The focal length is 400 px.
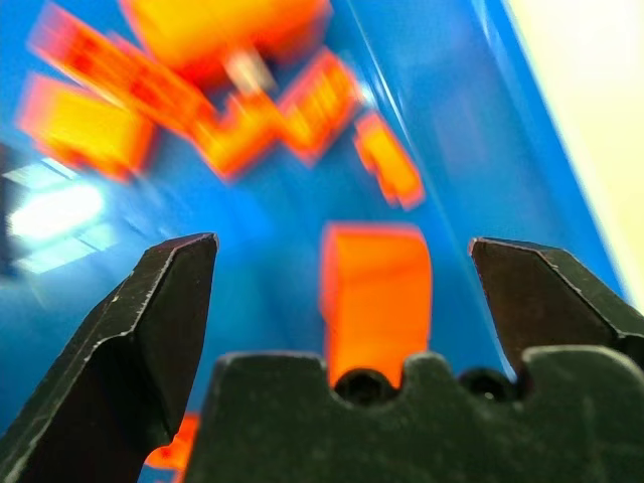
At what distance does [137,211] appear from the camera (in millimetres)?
139

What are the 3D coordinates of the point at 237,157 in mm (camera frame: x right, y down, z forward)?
(-27, -29, 139)

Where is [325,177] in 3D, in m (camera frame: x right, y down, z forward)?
(0.003, -0.024, 0.150)

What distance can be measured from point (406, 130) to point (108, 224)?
0.115 meters

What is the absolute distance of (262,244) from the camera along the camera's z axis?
0.474ft

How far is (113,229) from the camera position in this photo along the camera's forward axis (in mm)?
138

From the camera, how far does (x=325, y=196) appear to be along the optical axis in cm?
14.9

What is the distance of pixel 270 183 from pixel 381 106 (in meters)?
0.053

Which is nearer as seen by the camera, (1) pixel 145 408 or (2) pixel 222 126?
(1) pixel 145 408

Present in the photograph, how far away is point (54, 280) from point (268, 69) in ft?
0.344

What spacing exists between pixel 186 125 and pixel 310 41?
0.056m

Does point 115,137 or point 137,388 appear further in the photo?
point 115,137

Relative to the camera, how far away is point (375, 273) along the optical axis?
0.411 feet

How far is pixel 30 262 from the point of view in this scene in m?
0.133

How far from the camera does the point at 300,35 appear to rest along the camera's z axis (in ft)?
0.455

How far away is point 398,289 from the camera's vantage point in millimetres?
127

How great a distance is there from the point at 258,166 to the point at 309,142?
0.83 inches

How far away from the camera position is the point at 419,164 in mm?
155

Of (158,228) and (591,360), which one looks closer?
(591,360)

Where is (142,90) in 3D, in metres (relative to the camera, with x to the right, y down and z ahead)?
(-0.056, -0.048, 0.126)

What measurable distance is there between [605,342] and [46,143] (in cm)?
15.6
